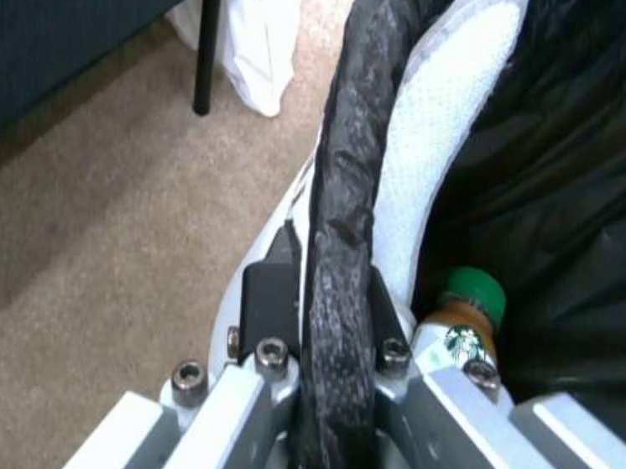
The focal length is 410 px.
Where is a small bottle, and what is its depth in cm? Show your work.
Location: (453, 326)
Edge pixels: (426, 317), (498, 327)
Apparent size = sqrt((498 - 426)^2 + (327 - 317)^2) = 73 px
Actual size: about 4.6 cm
Depth = focal length * actual size / apparent size = 410 * 4.6 / 73 = 25.8 cm
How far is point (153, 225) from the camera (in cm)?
52.6
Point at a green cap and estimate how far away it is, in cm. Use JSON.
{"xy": [470, 284], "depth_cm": 26.1}
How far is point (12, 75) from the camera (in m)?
0.292
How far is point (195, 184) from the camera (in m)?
0.567
